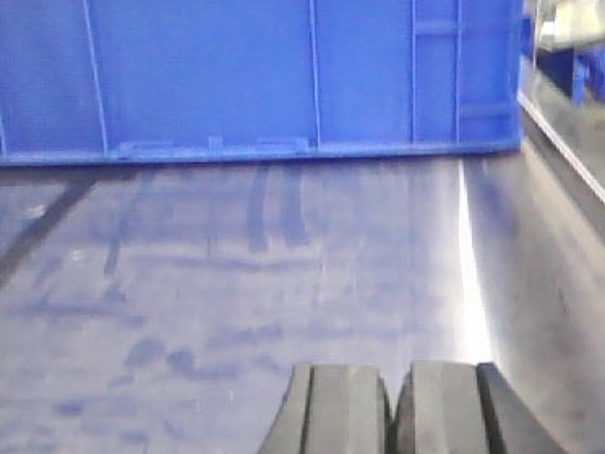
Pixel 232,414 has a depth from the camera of 27 centimeters.
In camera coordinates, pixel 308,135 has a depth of 51 centimeters.
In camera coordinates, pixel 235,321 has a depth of 33 centimeters.
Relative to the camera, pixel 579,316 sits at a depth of 31 centimeters.
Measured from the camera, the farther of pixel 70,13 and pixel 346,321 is pixel 70,13.
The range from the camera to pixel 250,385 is 28 centimeters.
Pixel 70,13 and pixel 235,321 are 26 centimeters apart.
